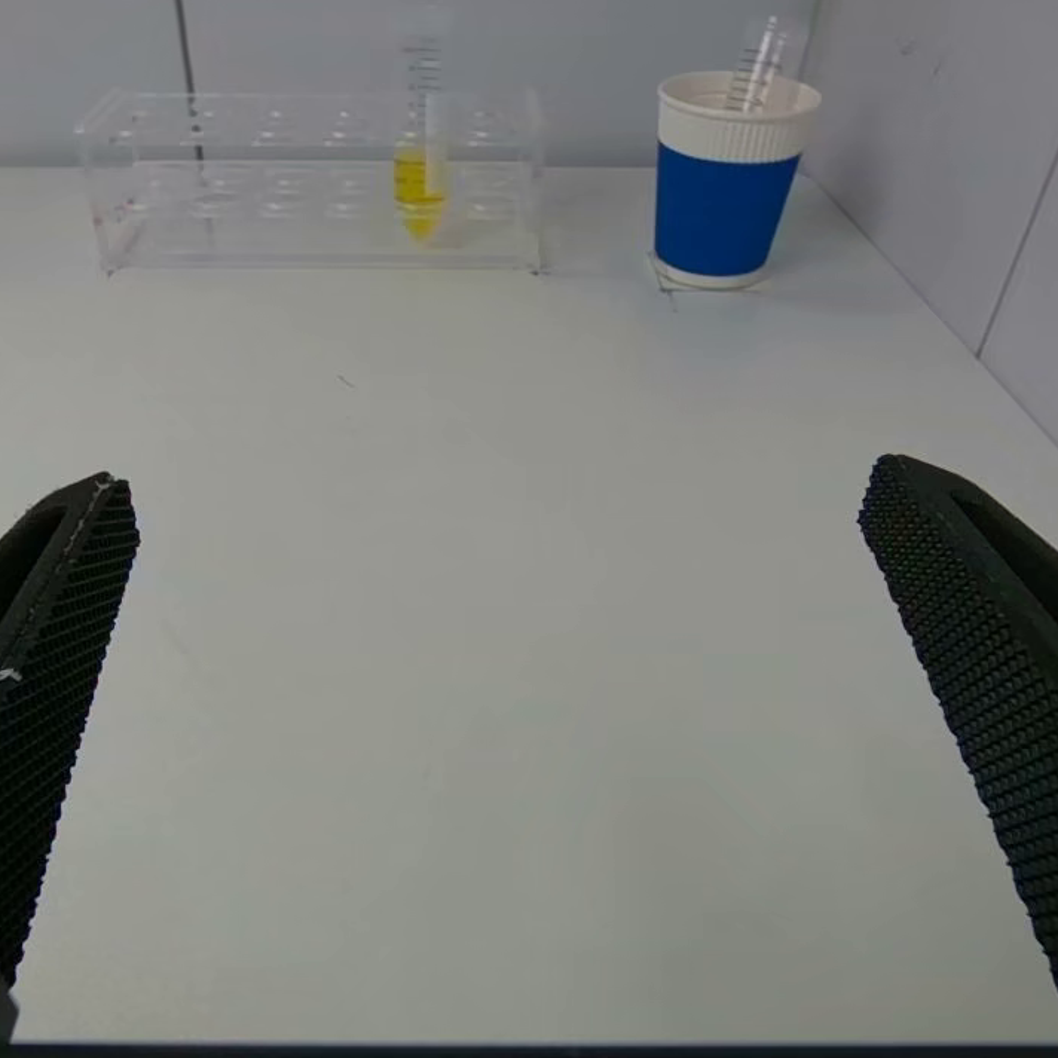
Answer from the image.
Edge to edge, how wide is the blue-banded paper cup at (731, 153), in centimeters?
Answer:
It measures about 6.3 centimeters.
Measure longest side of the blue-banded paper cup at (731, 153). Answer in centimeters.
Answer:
Somewhere around 8.9 centimeters.
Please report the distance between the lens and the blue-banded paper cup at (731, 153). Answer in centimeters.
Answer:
About 45.1 centimeters.
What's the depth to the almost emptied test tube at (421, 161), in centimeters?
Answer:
Maybe 49.4 centimeters.
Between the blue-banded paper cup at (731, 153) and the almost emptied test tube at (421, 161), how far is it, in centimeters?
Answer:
15.2 centimeters
